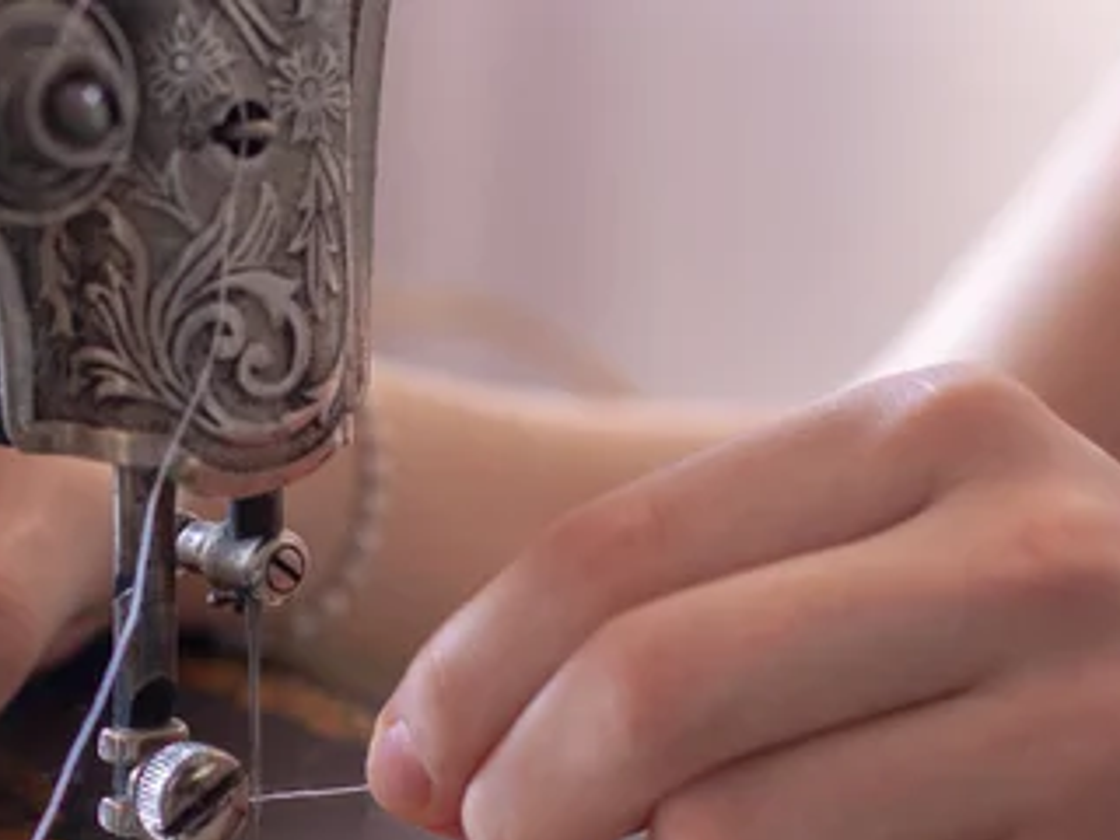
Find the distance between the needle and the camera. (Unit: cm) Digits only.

43.5

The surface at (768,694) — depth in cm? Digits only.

38.9

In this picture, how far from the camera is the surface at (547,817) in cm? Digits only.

39.9

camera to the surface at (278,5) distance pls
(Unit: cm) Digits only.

40.5

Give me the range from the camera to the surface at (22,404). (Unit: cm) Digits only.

41.6

